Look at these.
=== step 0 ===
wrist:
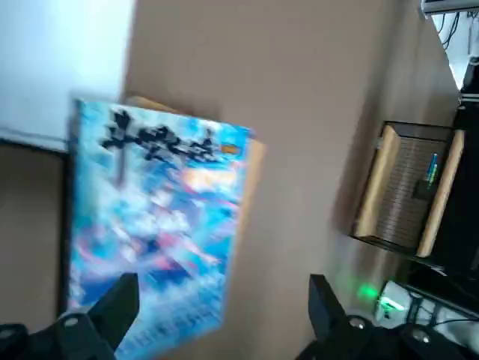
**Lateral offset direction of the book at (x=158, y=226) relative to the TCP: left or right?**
left

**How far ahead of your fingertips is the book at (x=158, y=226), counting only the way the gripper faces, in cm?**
7.8 centimetres

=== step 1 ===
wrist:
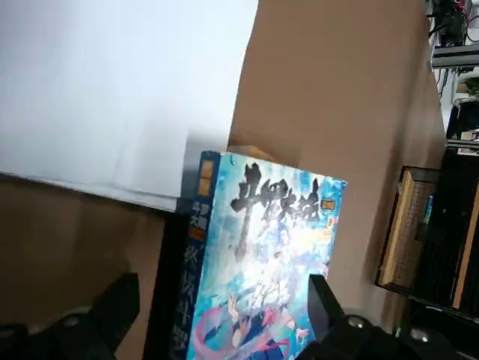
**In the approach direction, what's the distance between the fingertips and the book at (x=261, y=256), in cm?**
2.3 centimetres

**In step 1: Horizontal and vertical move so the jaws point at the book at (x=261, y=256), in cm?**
2.1 centimetres to the right; 0.4 centimetres up

